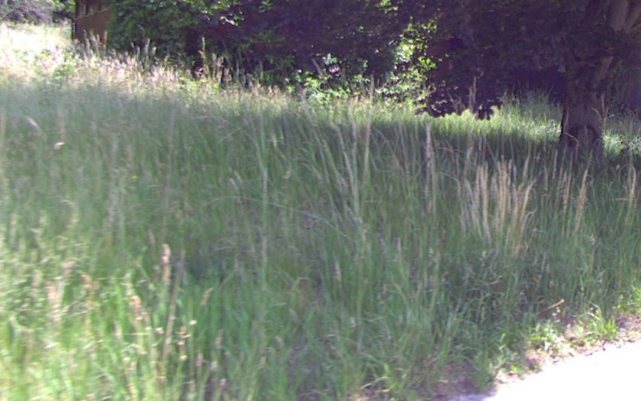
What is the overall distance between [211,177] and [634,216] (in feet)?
11.3

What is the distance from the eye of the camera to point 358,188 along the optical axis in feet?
17.5

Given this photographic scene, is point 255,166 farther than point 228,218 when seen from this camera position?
Yes

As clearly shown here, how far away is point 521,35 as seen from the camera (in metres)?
7.26

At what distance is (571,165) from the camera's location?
7426 millimetres

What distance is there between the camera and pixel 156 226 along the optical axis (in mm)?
5164

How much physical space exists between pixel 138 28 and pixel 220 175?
34.7 feet

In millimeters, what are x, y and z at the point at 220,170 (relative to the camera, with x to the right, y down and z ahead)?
(-697, -221, 5722)

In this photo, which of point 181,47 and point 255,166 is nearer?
point 255,166

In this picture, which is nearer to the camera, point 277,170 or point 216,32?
point 277,170

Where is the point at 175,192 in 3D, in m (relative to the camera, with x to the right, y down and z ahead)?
(-0.91, -0.06, 5.20)

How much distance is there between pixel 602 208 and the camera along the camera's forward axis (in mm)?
6025

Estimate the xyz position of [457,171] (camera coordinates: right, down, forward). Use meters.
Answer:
(1.09, -0.22, 6.10)

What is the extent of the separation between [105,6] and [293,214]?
13.4 metres

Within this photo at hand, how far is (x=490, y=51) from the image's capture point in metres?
6.70

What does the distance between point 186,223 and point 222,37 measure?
2003 mm

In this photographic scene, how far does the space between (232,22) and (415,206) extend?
7.24 feet

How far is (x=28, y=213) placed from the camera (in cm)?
371

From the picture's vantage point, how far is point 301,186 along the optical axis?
5768 millimetres

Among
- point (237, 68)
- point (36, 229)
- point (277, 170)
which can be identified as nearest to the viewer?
point (36, 229)

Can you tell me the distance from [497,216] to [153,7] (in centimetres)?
1065

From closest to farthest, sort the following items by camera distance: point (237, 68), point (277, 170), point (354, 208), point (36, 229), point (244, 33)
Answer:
1. point (36, 229)
2. point (354, 208)
3. point (277, 170)
4. point (244, 33)
5. point (237, 68)

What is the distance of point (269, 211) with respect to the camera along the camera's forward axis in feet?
16.3
